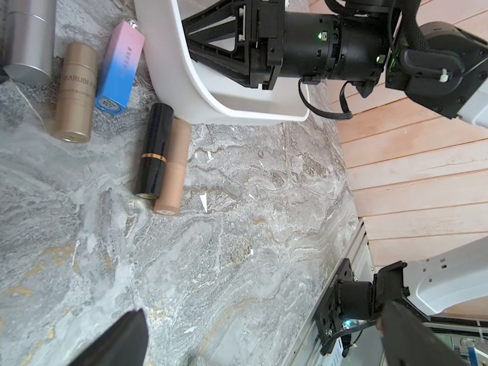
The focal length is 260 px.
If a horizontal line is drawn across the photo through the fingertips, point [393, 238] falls above it.
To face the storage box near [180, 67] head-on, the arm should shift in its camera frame up.
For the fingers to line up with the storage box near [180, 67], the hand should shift 0.065 m left.
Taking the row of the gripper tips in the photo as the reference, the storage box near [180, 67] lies above it.
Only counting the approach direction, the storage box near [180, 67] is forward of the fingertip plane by 0.152 m.
